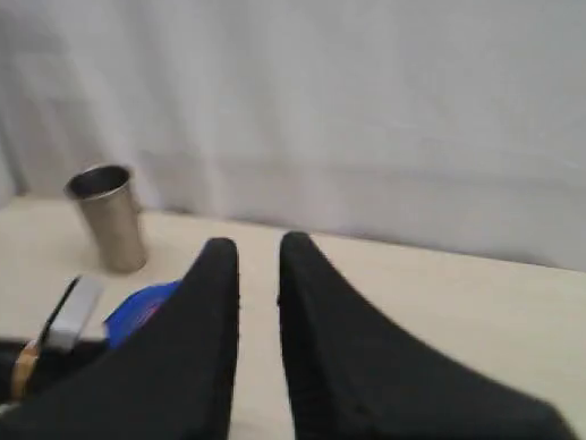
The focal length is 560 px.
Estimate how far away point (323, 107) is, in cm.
70.9
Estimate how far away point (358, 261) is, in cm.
74.6
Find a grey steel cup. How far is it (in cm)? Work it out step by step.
Position in the image: (102, 193)
Edge pixels: (91, 168), (140, 266)
Size in the image = sqrt((140 - 91)^2 + (266 - 168)^2) = 110 px
Real size: about 15.6 cm
Distance = focal length * real size / size in the image = 560 * 15.6 / 110 = 79.4 cm
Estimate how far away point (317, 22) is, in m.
0.654
